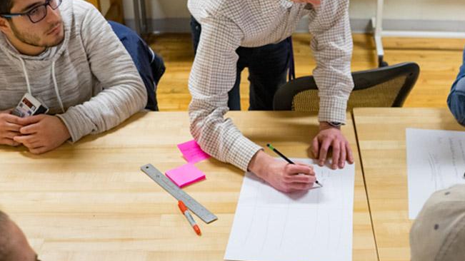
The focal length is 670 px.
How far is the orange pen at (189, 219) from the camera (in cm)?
154.1
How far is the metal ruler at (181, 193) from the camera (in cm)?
161.0
